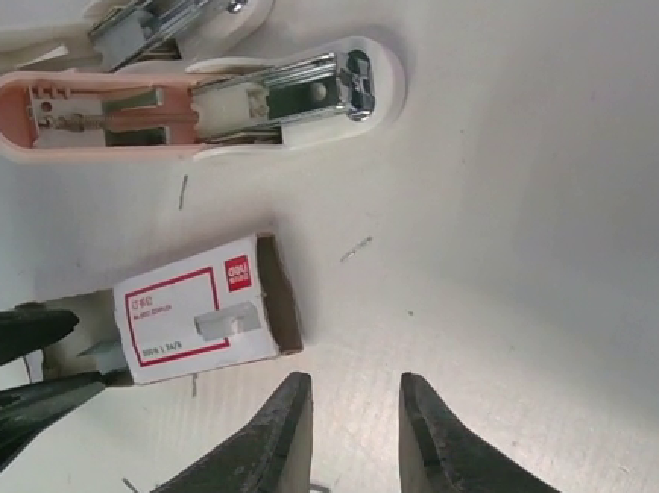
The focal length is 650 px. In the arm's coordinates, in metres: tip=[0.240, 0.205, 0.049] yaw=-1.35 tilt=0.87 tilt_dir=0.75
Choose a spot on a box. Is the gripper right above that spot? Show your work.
Box: at (198, 316)
Where the gripper would land: (434, 346)
Error right in the image ≈ -0.076 m
Error up in the image ≈ 0.004 m
Image right, in the arm's axes = (cos(yaw), sin(yaw)) = (cos(-1.35), sin(-1.35)) = (0.219, -0.976)
Image up, in the arm's axes = (-sin(yaw), cos(yaw)) = (0.976, 0.219)
Move = error right · image right + error up · image up = -0.076 · (0.219, -0.976) + 0.004 · (0.976, 0.219) = (-0.013, 0.075) m
New position = tip + move = (0.240, 0.205) + (-0.013, 0.075) = (0.227, 0.280) m
Length of the move = √((-0.013)² + 0.075²) = 0.076 m
Lined up (within 0.02 m)? 0.076 ≥ 0.02, so no
